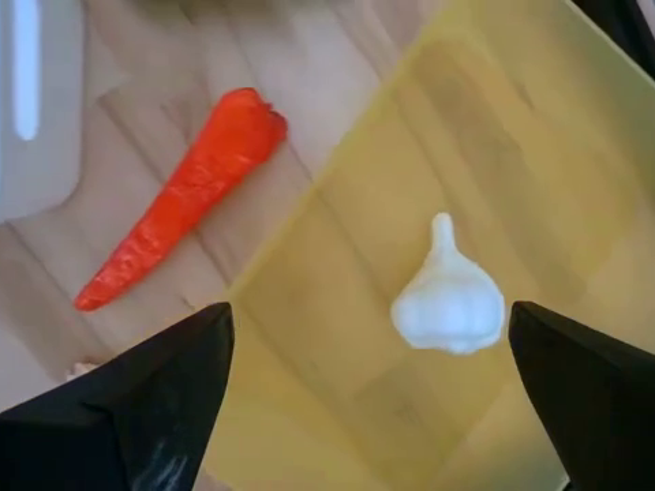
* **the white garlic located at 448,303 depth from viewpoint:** 213mm
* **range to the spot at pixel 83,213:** 240mm
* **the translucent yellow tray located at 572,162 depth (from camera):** 260mm
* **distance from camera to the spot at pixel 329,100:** 244mm
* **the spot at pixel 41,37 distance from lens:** 173mm
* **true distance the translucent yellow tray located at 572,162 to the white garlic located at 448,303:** 125mm
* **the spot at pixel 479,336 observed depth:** 215mm
